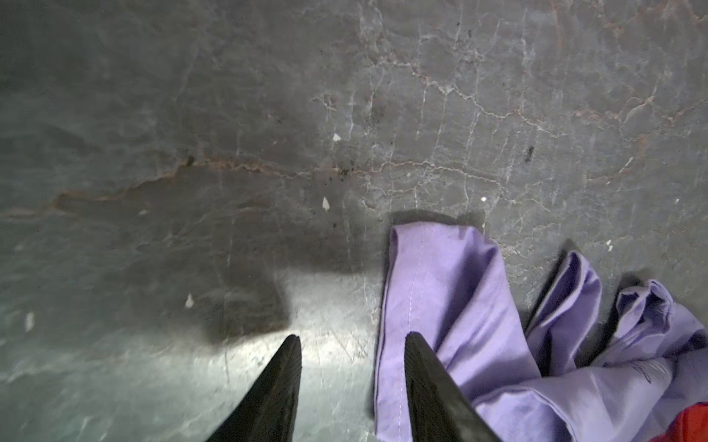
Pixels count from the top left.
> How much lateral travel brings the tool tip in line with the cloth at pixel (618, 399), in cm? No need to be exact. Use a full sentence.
Taken left-right from the claw, the cloth at pixel (618, 399) is located 19cm to the right.
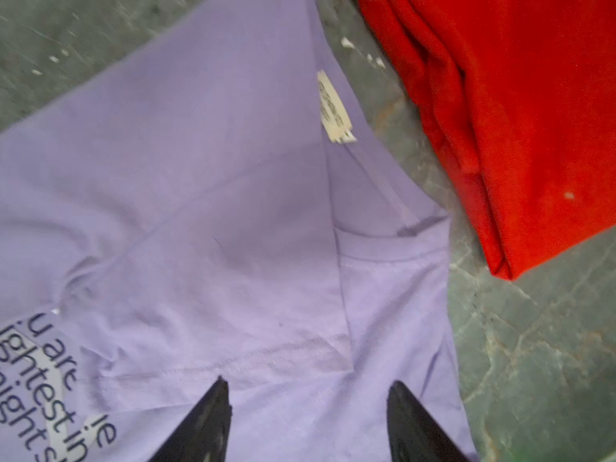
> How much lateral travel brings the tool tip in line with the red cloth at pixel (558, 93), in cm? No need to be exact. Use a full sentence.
Taken left-right from the claw, the red cloth at pixel (558, 93) is located 15cm to the right.
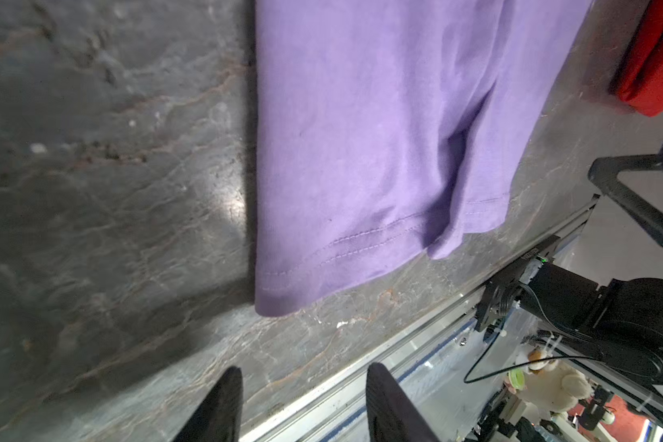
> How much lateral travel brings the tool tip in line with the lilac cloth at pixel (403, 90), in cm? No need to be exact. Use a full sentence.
Taken left-right from the claw, the lilac cloth at pixel (403, 90) is located 4cm to the right.
